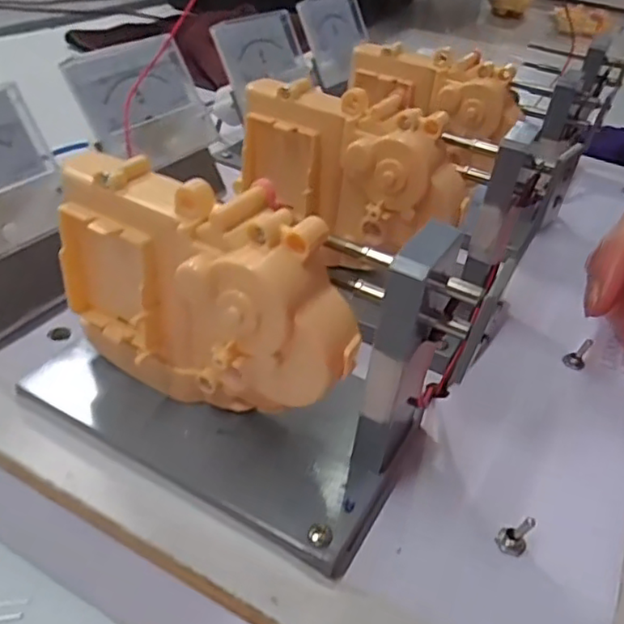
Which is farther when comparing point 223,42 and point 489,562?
point 223,42

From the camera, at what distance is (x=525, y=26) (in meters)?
1.121

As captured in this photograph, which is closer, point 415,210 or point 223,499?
point 223,499

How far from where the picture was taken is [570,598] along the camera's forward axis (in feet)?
0.559

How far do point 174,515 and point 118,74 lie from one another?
20.1 cm

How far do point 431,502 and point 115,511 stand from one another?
0.096 metres

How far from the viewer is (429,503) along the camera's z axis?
0.192 meters

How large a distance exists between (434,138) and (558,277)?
0.383ft

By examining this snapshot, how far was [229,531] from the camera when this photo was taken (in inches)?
6.98

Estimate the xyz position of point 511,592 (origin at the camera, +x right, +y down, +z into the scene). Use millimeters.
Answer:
(56, 78, 171)

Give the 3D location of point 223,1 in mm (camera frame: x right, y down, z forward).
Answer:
(-138, -489, 967)

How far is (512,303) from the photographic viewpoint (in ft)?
0.925

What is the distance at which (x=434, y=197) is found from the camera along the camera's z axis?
0.228 metres

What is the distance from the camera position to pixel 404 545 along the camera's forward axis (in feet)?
0.590

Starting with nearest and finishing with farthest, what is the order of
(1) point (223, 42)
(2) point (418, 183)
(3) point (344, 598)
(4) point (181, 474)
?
(3) point (344, 598) < (4) point (181, 474) < (2) point (418, 183) < (1) point (223, 42)

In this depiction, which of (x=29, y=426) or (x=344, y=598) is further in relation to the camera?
(x=29, y=426)

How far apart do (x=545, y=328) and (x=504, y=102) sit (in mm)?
112

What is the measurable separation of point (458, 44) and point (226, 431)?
0.951 metres

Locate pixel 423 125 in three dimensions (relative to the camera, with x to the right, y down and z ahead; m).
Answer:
(0.041, -0.069, 0.226)

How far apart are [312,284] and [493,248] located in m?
0.107

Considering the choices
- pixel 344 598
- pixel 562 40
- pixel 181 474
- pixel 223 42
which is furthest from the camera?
pixel 562 40

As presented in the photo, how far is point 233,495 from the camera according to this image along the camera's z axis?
0.184 metres

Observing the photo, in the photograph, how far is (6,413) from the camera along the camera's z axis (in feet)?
0.674
